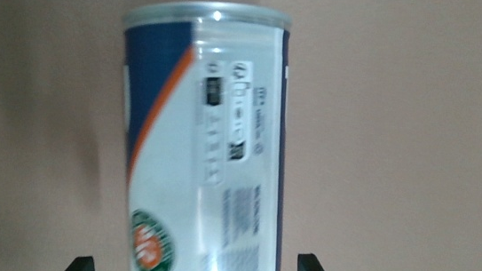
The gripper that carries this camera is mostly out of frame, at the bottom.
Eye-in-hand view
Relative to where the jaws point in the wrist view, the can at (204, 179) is 48 mm up.
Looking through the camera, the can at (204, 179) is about 126 mm away.
